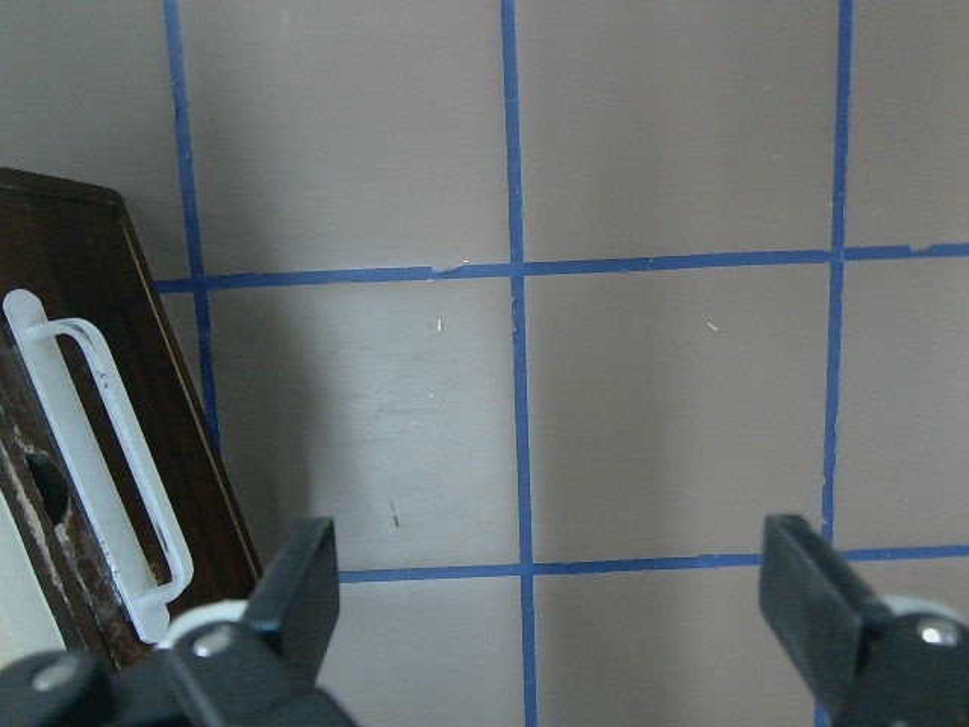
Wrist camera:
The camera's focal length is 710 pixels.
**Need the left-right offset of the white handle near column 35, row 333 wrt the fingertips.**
left by 10.0in

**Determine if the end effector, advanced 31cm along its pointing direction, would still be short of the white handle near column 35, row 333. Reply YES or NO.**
NO

